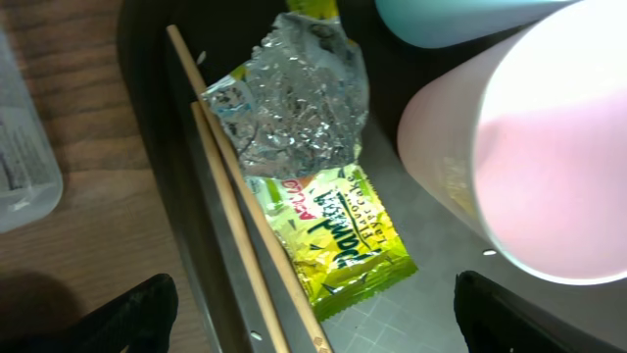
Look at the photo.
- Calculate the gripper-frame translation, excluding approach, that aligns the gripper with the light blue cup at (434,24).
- 46 mm to the right, then 71 mm up.
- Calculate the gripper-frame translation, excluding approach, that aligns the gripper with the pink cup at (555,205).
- 83 mm to the right, then 16 mm up.
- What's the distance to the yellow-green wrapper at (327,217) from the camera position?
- 156 mm.
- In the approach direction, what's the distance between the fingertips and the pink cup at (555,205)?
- 22 mm.
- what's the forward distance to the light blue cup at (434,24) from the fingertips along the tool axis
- 63 mm.
